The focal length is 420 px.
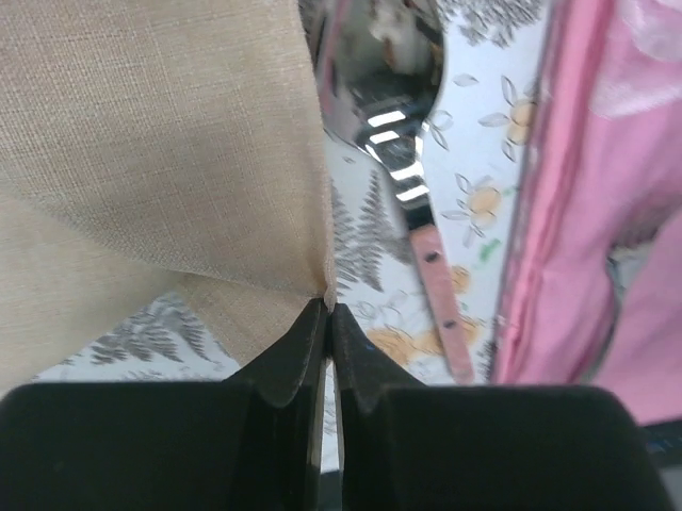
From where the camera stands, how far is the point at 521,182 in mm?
168

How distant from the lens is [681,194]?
6.89 inches

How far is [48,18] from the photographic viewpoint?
112mm

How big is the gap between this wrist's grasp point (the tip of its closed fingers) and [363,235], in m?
0.040

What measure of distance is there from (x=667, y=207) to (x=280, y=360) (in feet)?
0.608

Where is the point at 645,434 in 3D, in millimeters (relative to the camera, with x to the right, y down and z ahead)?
(249, 140, 329)

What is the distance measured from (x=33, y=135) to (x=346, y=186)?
102 mm

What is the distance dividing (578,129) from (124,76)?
0.495 feet

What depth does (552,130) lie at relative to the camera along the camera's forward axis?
0.486ft

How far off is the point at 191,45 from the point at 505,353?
20.3 cm

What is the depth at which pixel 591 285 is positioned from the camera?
0.202 m

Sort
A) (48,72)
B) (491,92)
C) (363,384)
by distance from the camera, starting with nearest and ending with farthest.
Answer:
(363,384), (48,72), (491,92)

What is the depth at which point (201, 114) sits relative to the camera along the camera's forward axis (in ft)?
0.429

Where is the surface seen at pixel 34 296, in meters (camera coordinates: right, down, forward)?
(-0.118, 0.015, 0.164)

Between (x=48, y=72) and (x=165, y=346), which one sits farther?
(x=165, y=346)

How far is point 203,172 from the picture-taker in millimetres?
140

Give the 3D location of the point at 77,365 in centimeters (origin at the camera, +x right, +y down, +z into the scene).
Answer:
(-12.2, 5.1, 19.8)

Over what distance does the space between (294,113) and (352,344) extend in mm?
76

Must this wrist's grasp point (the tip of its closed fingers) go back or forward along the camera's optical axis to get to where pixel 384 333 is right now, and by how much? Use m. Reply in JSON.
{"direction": "forward", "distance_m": 0.063}

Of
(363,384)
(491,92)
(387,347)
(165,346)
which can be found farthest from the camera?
(387,347)

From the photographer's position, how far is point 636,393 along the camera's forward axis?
27.2 centimetres

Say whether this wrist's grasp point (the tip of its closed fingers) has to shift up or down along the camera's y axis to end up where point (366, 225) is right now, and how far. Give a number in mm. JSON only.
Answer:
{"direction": "up", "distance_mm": 32}

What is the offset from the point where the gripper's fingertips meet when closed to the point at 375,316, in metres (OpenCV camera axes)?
(0.022, 0.010, 0.055)

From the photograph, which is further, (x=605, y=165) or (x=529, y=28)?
(x=605, y=165)

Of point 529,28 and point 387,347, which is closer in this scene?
point 529,28

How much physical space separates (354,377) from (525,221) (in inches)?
5.09

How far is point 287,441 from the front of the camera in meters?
0.050
